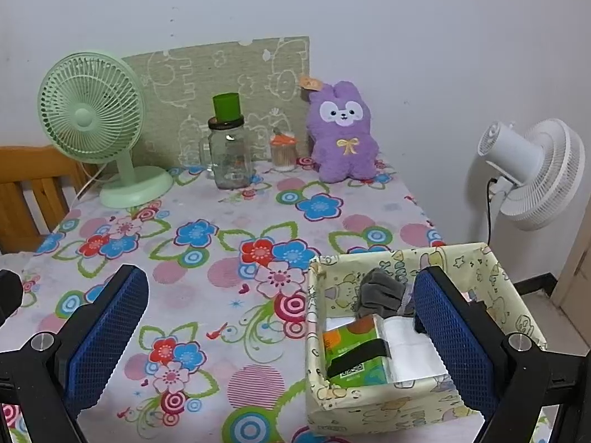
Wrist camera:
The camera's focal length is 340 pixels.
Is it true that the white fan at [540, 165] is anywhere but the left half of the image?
yes
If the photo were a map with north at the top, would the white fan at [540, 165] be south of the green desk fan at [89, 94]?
yes
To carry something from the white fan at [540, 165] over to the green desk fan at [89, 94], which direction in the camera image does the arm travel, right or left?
left
